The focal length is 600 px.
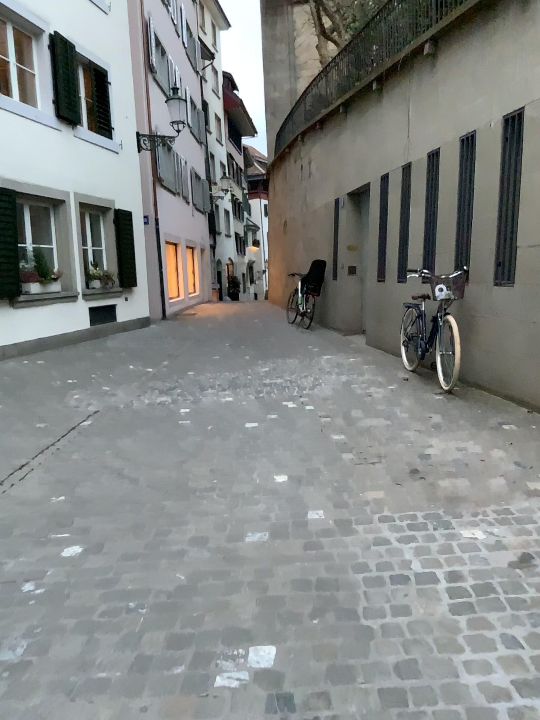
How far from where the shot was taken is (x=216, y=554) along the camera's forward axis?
2652 millimetres

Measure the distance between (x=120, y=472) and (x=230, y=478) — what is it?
743 mm

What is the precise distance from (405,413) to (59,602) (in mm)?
2998

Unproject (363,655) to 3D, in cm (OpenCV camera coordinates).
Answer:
(30, 97, 191)

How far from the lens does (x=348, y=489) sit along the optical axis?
10.7ft

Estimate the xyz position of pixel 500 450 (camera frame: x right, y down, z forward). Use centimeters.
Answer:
(142, 60, 368)

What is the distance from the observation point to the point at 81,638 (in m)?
2.11

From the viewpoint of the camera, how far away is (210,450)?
4113 millimetres

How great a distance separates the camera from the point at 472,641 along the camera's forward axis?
193 cm

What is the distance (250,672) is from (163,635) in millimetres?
376

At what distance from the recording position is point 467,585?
225cm

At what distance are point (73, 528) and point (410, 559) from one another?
167cm

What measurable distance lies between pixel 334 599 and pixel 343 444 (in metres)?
1.85

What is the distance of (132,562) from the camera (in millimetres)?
2629

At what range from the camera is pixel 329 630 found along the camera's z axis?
80.8 inches

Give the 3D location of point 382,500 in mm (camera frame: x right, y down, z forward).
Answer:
(585, 765, 3082)

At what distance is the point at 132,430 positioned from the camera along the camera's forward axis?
15.4 feet
